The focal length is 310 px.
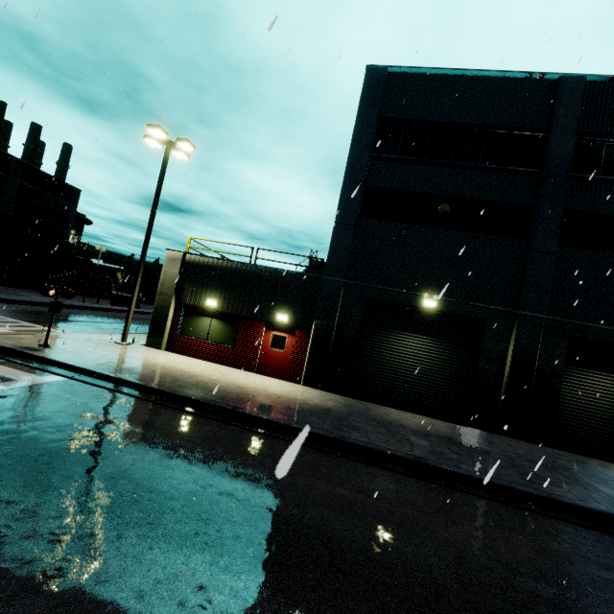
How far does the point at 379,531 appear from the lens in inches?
197

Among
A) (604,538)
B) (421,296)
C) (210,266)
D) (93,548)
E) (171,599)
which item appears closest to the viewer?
(171,599)

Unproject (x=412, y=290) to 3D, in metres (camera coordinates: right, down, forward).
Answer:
(4.53, -0.72, 13.24)

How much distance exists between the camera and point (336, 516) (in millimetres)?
5156

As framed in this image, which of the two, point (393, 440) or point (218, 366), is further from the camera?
point (218, 366)

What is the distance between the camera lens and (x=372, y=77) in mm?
14094

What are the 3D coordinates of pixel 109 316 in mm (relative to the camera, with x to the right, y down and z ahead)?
(-17168, 794, 26734)

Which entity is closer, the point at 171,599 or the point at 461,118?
the point at 171,599

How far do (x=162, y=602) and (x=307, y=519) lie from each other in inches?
92.6

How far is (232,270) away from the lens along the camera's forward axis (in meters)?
14.8

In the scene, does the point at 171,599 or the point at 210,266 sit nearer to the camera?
the point at 171,599

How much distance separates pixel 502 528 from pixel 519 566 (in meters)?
1.08

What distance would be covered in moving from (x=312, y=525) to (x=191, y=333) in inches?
469

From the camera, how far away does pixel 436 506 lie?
6.18m

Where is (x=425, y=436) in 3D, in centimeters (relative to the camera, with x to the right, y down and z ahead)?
(376, 413, 974)

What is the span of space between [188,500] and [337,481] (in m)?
2.98

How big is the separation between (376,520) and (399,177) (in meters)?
13.0

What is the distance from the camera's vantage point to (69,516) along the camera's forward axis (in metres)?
3.99

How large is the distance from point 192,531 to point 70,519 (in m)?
1.53

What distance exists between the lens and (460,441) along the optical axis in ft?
32.9

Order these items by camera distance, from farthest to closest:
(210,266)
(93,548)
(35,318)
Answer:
(35,318) > (210,266) > (93,548)

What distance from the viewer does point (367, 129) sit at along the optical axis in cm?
1394

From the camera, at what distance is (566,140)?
12438mm
